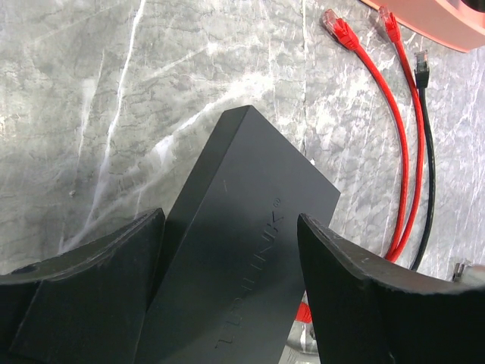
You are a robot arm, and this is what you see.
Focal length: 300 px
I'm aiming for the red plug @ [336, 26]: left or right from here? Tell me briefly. To bring the tool in line with the red plug @ [336, 26], nudge it right.
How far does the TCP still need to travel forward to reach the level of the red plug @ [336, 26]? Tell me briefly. The approach-axis offset between the TCP and the red plug @ [336, 26] is 16.0 centimeters.
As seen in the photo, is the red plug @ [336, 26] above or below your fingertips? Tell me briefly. In the photo, the red plug @ [336, 26] is above the fingertips.
